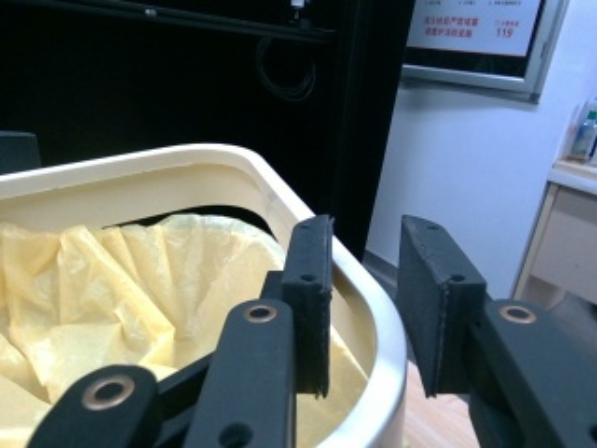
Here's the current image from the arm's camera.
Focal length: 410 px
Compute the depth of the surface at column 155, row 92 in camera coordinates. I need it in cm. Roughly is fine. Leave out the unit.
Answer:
125
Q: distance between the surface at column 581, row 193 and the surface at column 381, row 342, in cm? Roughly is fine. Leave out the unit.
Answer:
144
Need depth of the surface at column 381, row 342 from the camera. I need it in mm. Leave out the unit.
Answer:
83
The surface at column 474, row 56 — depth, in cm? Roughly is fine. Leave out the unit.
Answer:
138
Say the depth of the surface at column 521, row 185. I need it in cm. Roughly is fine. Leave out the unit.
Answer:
135
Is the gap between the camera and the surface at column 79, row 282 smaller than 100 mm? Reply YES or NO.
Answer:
NO
